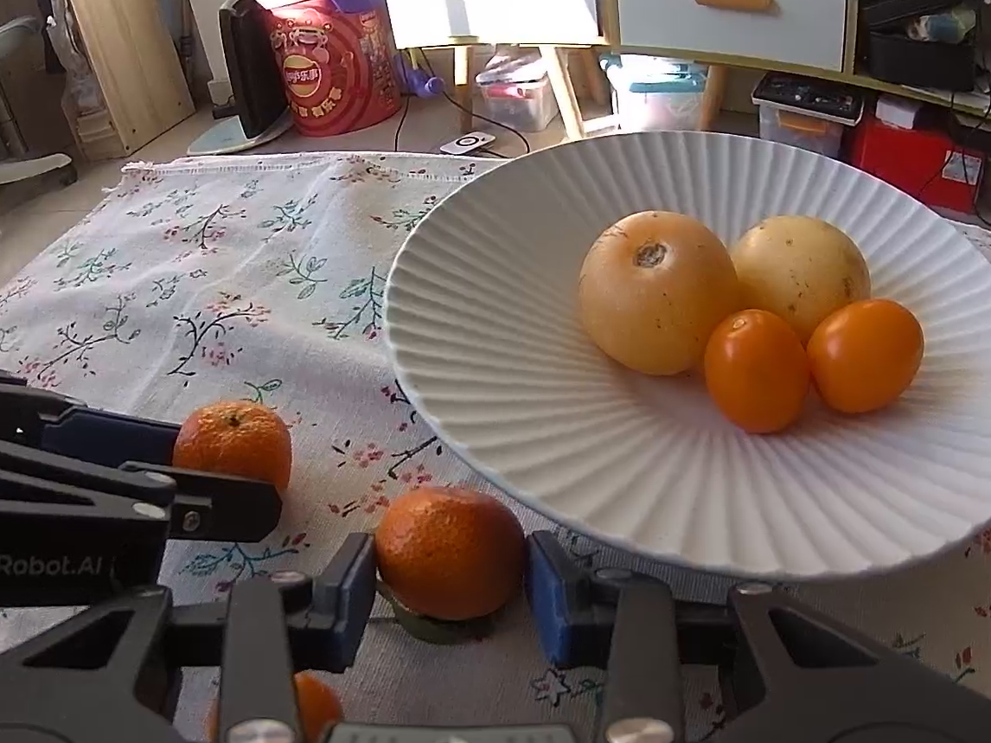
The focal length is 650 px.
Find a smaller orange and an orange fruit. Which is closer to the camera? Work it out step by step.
Smaller orange: pixel (239, 439), depth ~ 17.9 cm
Orange fruit: pixel (451, 548), depth ~ 13.7 cm
Comparison: 13.7 < 17.9
Closer to the camera: orange fruit
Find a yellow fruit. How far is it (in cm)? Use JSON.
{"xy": [658, 279], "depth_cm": 17.4}
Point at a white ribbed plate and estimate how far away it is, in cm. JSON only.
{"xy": [629, 459], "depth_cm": 15.6}
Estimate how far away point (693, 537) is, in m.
0.122
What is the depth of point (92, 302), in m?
0.301
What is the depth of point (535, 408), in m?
0.170
